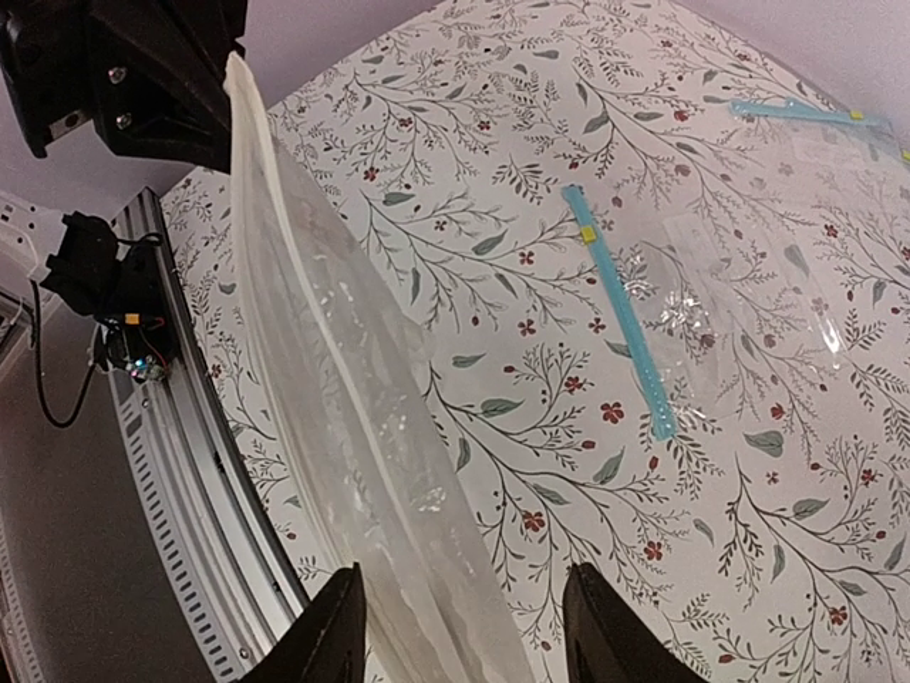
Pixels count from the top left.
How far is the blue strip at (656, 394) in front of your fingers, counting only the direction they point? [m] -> 0.222 m
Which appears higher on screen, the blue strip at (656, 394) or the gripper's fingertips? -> the blue strip at (656, 394)
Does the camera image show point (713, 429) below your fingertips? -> no
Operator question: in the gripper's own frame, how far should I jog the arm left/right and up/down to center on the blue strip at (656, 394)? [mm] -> right by 145 mm; down by 91 mm
